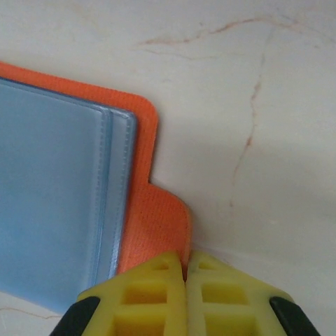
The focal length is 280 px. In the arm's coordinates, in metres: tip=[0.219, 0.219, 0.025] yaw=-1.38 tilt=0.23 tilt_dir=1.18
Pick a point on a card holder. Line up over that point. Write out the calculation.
Card holder: pixel (42, 203)
Going straight down, the gripper lands at: (190, 244)
Offset right in the image ≈ -0.057 m
Offset up in the image ≈ 0.015 m
Image right, in the arm's axes = (cos(yaw), sin(yaw)) = (cos(-1.38), sin(-1.38)) = (0.190, -0.982)
Image up, in the arm's axes = (-sin(yaw), cos(yaw)) = (0.982, 0.190)
Move = offset right × image right + offset up × image up = -0.057 × (0.190, -0.982) + 0.015 × (0.982, 0.190) = (0.004, 0.059) m
Goal = tip + move = (0.219, 0.219) + (0.004, 0.059) = (0.223, 0.278) m
Distance to move = √(0.004² + 0.059²) = 0.059 m
Already lined up (within 0.02 m)? 0.059 ≥ 0.02, so no
